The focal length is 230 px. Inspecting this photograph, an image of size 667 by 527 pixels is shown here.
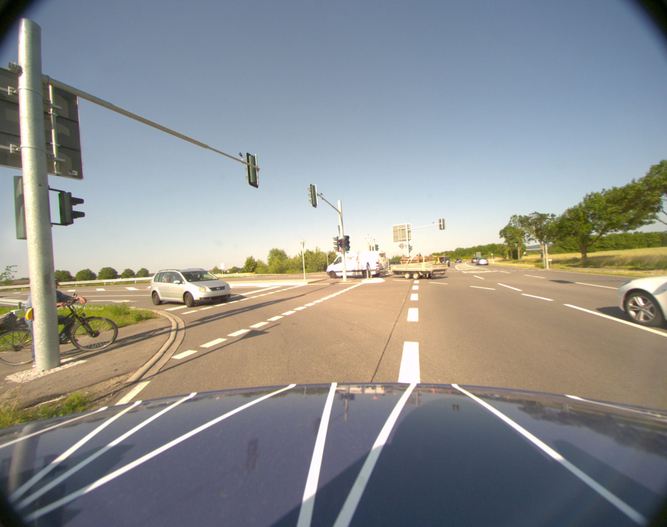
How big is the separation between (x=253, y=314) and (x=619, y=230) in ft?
141

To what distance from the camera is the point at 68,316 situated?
4585 mm

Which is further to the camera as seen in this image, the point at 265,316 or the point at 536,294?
the point at 536,294

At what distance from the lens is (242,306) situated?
9.88 m

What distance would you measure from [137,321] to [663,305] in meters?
12.7

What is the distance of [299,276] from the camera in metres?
28.1

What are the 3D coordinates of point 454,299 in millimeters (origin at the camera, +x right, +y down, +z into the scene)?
(4594, 1278, 8975)

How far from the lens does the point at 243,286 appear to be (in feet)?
61.5

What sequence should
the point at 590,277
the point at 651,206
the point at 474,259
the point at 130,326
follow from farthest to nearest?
the point at 474,259, the point at 651,206, the point at 590,277, the point at 130,326

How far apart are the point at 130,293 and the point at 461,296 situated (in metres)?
23.7

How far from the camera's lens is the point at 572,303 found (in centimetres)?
743

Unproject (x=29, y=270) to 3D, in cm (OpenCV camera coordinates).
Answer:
(-506, 8, 388)

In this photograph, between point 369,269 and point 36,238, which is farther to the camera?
point 369,269

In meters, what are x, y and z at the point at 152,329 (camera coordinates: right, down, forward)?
(-5.39, 1.88, 6.92)

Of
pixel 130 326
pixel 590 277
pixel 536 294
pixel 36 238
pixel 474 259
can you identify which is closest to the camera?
pixel 36 238

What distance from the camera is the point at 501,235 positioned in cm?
6808

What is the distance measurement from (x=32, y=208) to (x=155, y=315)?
611 cm

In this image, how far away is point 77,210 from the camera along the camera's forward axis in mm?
4488

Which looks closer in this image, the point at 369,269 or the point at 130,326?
the point at 130,326

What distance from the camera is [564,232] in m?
35.6

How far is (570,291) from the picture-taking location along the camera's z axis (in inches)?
380

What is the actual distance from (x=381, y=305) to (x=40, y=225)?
840 centimetres

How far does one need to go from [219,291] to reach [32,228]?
21.3ft
